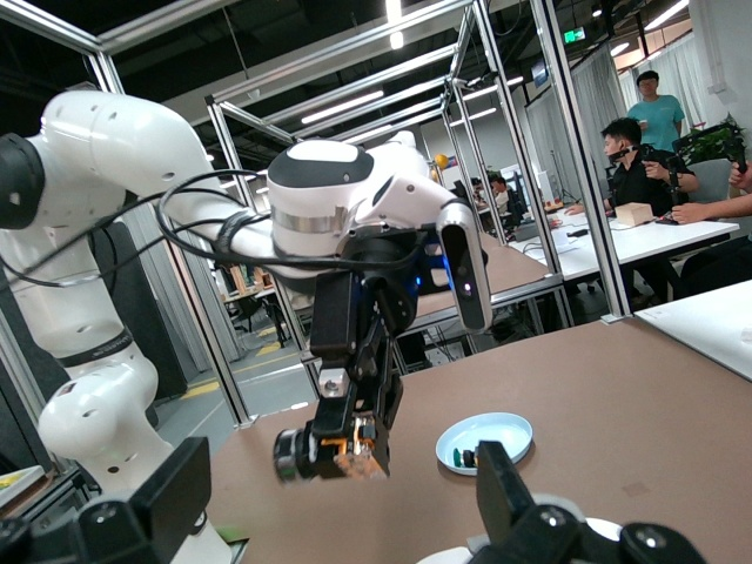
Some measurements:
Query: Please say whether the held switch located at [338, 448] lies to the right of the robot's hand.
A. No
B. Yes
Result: A
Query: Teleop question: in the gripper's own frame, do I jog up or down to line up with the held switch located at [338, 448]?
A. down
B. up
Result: A
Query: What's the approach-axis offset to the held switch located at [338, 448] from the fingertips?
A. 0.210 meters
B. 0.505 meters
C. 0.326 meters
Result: A
